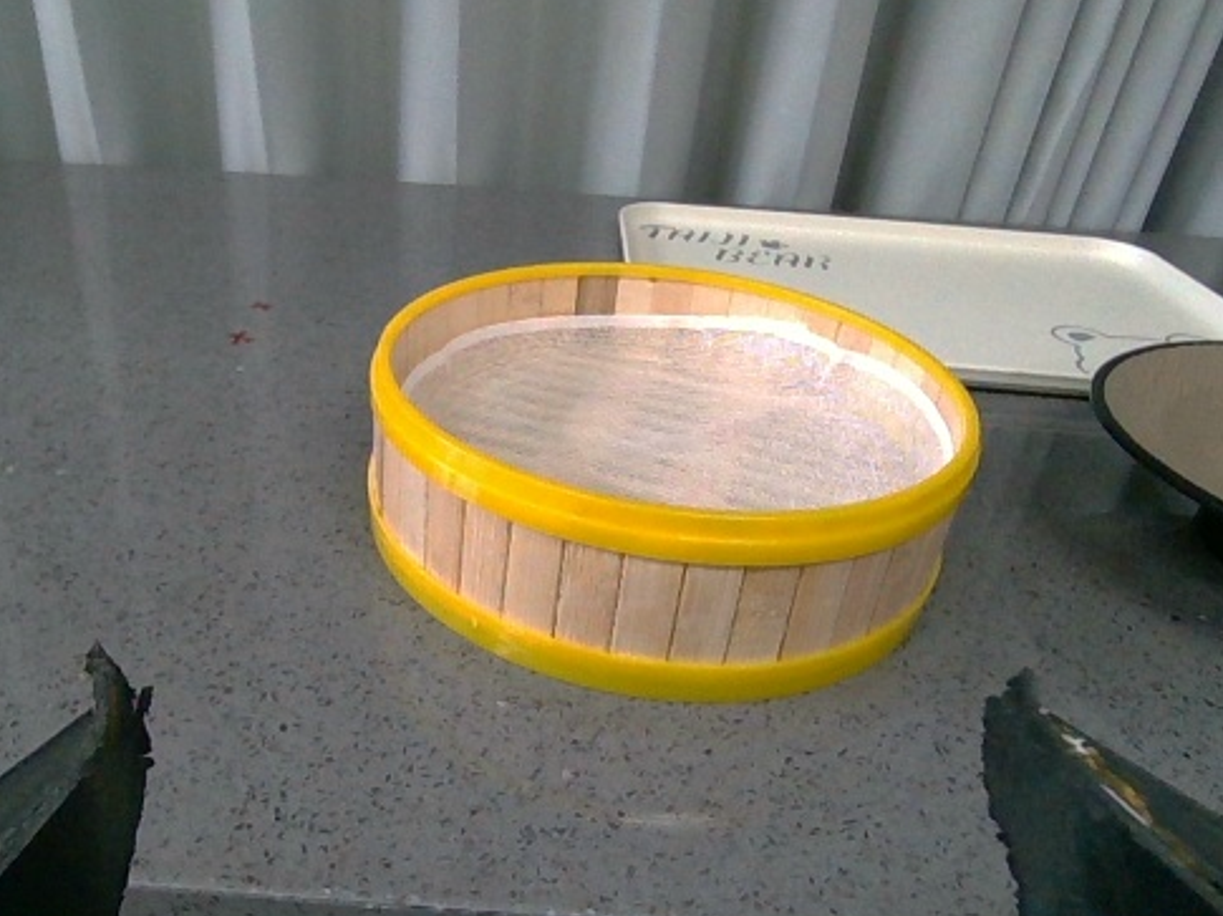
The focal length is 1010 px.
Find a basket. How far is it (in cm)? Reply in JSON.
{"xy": [548, 536], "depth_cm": 29.4}
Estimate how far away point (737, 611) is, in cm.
29.5
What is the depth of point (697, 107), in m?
0.78
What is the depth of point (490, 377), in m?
0.43
